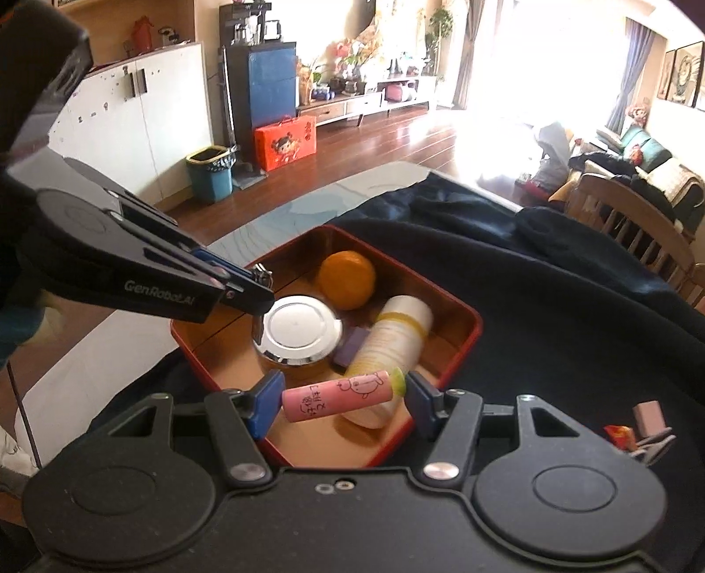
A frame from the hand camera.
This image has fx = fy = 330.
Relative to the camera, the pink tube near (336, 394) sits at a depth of 13.4 centimetres.
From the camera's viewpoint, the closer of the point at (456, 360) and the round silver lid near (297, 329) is the point at (456, 360).
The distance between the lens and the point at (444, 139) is 292.7 centimetres.
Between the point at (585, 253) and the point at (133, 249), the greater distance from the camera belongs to the point at (585, 253).
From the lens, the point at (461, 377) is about 28.0 centimetres away.
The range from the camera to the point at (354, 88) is 256.9 centimetres.
